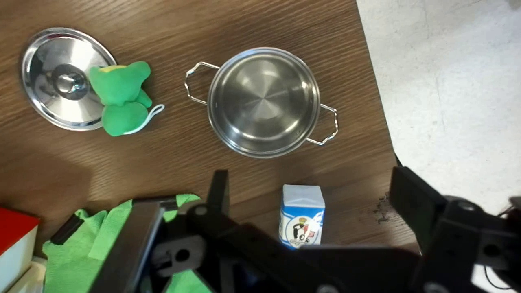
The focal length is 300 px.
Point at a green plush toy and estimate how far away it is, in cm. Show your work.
Location: (116, 79)
Endpoints: (119, 65), (137, 131)
Apparent size = sqrt((137 - 119)^2 + (131 - 65)^2) = 68 px
Physical size ≈ 6.1 cm
Distance = focal length * physical size / apparent size = 300 * 6.1 / 68 = 26.9 cm
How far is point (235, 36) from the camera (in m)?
0.280
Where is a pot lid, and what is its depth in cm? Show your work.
Location: (64, 52)
Endpoints: (54, 124), (76, 30)
Apparent size = sqrt((76 - 54)^2 + (124 - 30)^2) = 97 px
Physical size ≈ 9.9 cm
Distance = focal length * physical size / apparent size = 300 * 9.9 / 97 = 30.6 cm
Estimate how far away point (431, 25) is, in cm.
100.8
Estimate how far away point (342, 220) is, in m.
0.353
